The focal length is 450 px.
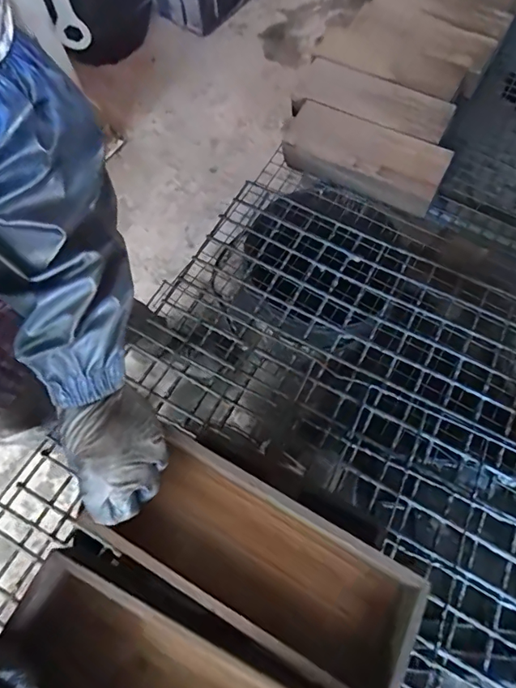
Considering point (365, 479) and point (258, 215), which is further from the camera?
point (258, 215)

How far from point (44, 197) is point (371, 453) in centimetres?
49.9

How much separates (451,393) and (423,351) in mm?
74

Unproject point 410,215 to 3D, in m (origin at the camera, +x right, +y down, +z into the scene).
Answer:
(0.266, -0.223, 0.752)

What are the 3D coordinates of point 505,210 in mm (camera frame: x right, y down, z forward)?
(441, -237, 754)

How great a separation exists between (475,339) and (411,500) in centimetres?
26.2

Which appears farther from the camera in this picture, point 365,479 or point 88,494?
point 365,479

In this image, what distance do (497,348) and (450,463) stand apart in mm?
191

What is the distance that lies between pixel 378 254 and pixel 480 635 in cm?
53.6

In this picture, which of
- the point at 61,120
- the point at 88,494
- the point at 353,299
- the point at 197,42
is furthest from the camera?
the point at 197,42

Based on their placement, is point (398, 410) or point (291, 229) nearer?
point (398, 410)

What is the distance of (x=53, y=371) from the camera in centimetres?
37.5

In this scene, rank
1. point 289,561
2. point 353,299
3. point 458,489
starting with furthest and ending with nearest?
point 353,299, point 458,489, point 289,561

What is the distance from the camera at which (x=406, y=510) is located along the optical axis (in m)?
0.59

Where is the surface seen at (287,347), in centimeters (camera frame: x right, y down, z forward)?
(4.6, 0.4, 69.1)

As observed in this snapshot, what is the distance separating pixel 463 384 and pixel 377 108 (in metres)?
0.50

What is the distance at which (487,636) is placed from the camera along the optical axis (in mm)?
549

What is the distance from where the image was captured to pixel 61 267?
13.28 inches

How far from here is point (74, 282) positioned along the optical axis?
0.34 m

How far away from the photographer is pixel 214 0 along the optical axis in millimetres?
1432

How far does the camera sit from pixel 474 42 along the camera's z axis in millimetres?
785

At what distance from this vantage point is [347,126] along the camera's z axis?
75.6cm

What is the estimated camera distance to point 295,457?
645 mm
